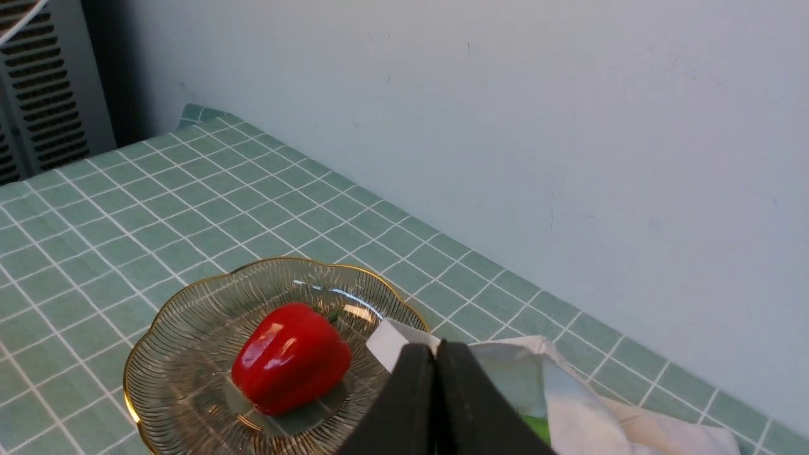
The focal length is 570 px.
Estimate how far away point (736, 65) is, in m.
0.402
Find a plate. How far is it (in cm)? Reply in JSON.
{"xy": [192, 412], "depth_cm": 39.9}
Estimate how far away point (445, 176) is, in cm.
61.0
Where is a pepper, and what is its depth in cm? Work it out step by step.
Pixel: (293, 359)
Opposite edges: (247, 398), (330, 324)
Size in pixels = √((330 - 247)² + (398 - 324)²) = 111 px
Real size ≈ 7.6 cm
Depth = focal length × real size / size in pixels = 570 × 7.6 / 111 = 39.0 cm
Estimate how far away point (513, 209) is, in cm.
57.5
